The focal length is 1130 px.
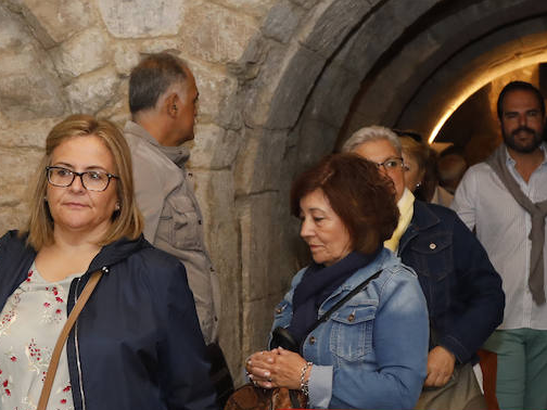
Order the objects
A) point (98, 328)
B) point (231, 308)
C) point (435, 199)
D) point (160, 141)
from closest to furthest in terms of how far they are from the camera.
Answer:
point (98, 328), point (160, 141), point (231, 308), point (435, 199)

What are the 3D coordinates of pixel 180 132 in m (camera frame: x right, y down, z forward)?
(-0.27, -0.21, 3.40)

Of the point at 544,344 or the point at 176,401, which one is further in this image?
the point at 544,344

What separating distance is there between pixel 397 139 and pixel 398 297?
850mm

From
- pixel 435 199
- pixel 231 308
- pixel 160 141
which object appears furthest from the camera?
pixel 435 199

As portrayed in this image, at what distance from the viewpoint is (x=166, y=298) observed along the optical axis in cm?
233

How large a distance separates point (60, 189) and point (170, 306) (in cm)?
33

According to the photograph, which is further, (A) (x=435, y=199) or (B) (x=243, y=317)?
(A) (x=435, y=199)

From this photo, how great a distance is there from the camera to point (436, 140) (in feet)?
41.8

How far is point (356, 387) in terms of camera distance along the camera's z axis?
2.57 meters

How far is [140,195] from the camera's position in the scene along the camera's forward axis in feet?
10.5

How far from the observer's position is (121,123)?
12.6 feet

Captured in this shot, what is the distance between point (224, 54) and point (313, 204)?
131cm

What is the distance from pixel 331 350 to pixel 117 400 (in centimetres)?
61

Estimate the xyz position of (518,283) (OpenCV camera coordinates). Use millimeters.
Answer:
(922, 296, 4210)

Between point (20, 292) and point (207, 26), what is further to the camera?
point (207, 26)

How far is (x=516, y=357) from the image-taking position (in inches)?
166

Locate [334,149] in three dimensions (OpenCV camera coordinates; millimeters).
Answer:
(323, -291, 5937)

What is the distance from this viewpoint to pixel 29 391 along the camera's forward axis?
89.5 inches

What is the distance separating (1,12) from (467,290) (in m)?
1.86

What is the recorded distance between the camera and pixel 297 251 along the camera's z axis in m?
5.29

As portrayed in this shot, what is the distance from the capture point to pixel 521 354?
13.9 feet

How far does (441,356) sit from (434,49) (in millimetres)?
4826
